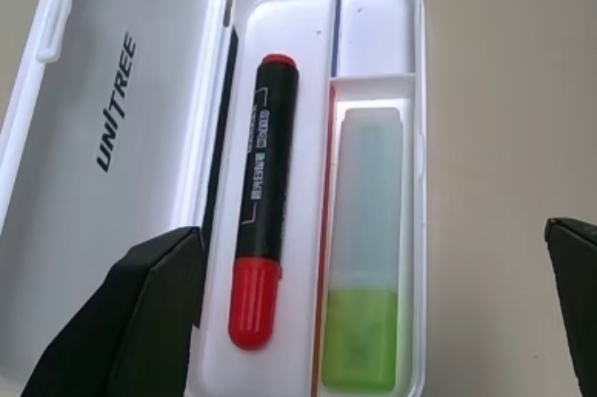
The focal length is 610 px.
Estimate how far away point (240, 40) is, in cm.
28.2
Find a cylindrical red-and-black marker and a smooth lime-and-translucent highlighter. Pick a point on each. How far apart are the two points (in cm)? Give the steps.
Cylindrical red-and-black marker: pixel (262, 199), depth ≈ 23.6 cm
Smooth lime-and-translucent highlighter: pixel (363, 266), depth ≈ 23.0 cm
Offset in the image plane ≈ 4.7 cm
Depth offset = 23.6 − 23.0 = 0.6 cm
Total distance = √(offset in the image plane² + depth offset²) = √(4.7² + 0.6²) = 4.7 cm
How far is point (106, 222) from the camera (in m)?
0.201
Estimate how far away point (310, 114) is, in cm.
26.2
